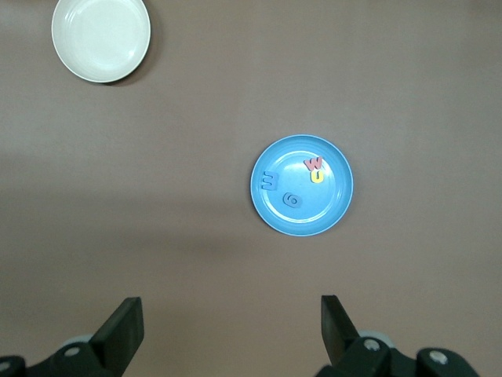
Ignore everything else; how wide is the blue plate, in m?
Answer: 0.197m
